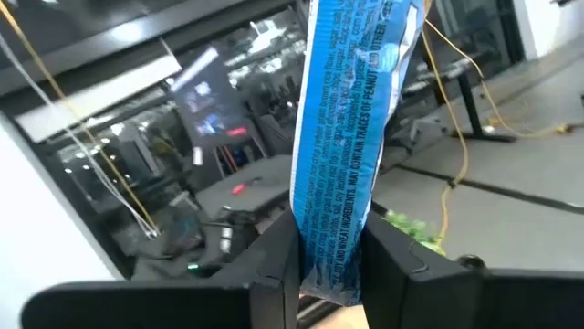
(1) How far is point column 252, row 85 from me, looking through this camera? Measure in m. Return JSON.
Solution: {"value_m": 3.3}
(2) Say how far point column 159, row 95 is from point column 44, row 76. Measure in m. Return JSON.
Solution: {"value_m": 0.9}
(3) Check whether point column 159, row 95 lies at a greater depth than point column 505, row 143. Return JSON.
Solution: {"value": true}
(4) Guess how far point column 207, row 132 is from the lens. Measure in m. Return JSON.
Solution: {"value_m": 1.2}
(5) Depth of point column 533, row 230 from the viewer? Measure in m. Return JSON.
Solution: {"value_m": 1.6}
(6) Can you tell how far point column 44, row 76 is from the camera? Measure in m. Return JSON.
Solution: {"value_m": 2.5}
